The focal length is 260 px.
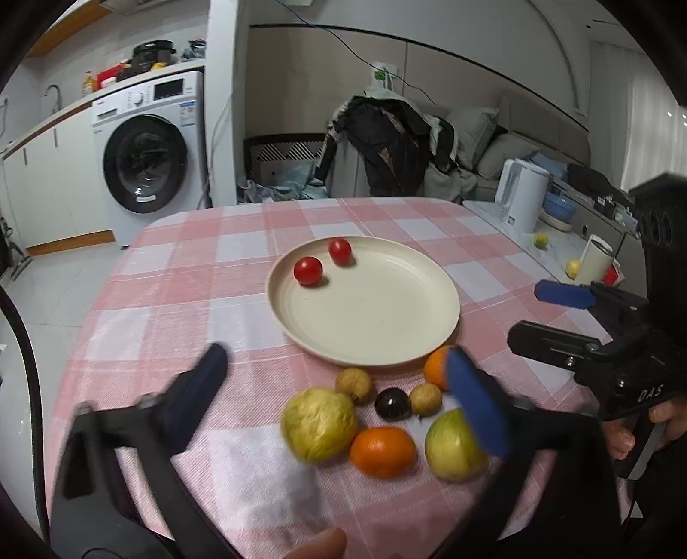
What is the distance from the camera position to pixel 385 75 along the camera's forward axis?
1.32 meters

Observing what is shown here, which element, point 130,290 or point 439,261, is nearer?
point 130,290

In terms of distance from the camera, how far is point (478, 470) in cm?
10.6

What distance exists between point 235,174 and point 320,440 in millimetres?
1224

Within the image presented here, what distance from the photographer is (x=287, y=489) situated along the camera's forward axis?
123 millimetres

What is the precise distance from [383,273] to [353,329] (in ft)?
0.32

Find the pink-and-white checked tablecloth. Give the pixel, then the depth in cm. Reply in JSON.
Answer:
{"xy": [180, 275], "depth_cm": 29.0}

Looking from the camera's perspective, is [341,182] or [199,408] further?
[341,182]

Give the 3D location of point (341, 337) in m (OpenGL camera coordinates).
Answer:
(0.005, -0.061, -0.232)

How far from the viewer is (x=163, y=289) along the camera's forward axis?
26.7cm

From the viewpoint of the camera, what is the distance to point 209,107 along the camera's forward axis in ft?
2.90

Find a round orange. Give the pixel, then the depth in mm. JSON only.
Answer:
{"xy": [436, 367], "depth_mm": 181}

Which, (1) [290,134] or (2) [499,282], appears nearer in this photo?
(2) [499,282]

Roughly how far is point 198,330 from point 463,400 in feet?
0.76

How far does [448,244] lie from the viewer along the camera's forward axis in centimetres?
39.6

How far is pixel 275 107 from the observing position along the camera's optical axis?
4.495 feet

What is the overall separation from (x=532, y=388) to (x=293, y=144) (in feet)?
5.51

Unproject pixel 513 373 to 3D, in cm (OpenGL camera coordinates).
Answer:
(17.1, -10.1, -19.9)

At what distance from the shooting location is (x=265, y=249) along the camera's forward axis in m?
0.35
